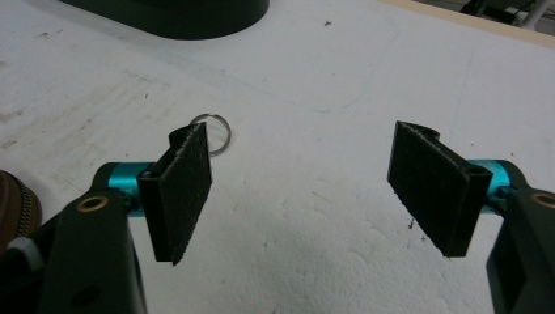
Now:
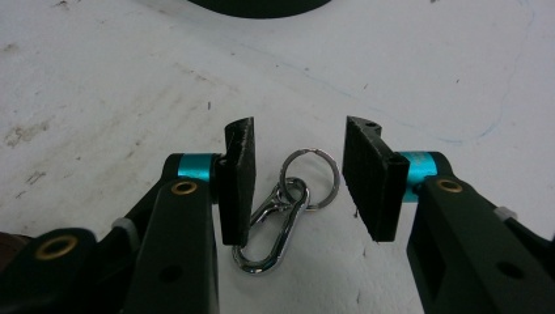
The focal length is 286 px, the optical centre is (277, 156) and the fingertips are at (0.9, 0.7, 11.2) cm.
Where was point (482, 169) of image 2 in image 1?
[341, 128]
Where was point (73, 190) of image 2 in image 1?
[36, 151]
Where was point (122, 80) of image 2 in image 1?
[83, 82]
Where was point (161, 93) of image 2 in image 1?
[111, 89]
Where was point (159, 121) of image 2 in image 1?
[107, 106]
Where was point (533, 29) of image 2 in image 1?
[396, 41]
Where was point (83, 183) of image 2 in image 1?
[44, 146]
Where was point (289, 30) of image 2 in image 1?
[215, 46]
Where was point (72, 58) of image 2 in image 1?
[47, 69]
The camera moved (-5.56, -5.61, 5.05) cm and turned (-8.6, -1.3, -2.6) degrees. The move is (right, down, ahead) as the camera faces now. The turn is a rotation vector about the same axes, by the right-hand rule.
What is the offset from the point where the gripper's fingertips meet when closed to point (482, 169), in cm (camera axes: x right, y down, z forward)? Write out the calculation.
Match in image 1: (341, 128)
Lens distortion: small
Without the rotation = (341, 128) rotated by (8.6, 1.3, 2.6) degrees = (352, 87)
Parallax in x = 352 − 482 = -130 px
Pixels from centre = 352 − 277 = 75 px
Depth = (focal length × move right − pixels from centre × move ahead) / parallax = (286 × (-5.56) − 75 × 5.05) / (-130) = (-1590.16 − 378.75) / (-130) = -1968.91 / (-130) = 15.1 cm
Right of the camera = (x − centre x) × depth / focal length = (482 − 277) × 15.1 / 286 = 10.8 cm
Down from the camera = (y − centre y) × depth / focal length = (169 − 156) × 15.1 / 286 = 0.7 cm
From the fingertips = (right, down, depth) − fingertips = (10.8, 0.7, 15.1) − (0.9, 0.7, 11.2) = (9.9, 0.0, 3.9) cm
If I closed now, would that point be between the fingertips? no
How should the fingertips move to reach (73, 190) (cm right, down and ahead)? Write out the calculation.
Match in image 1: (36, 151)
Lens distortion: small
Without the rotation = (36, 151) rotated by (8.6, 1.3, 2.6) degrees = (44, 97)
Parallax in y = 97 − 190 = -93 px
Pixels from centre = 97 − 156 = -59 px
Depth = (focal length × move down − pixels from centre × move ahead) / parallax = (286 × (-5.61) − (-59) × 5.05) / (-93) = (-1604.46 − (-297.95)) / (-93) = -1306.51 / (-93) = 14.0 cm
Right of the camera = (x − centre x) × depth / focal length = (73 − 277) × 14.0 / 286 = -10.0 cm
Down from the camera = (y − centre y) × depth / focal length = (190 − 156) × 14.0 / 286 = 1.7 cm
From the fingertips = (right, down, depth) − fingertips = (-10.0, 1.7, 14.0) − (0.9, 0.7, 11.2) = (-10.9, 1.0, 2.8) cm
If I closed now, would that point be between the fingertips? no
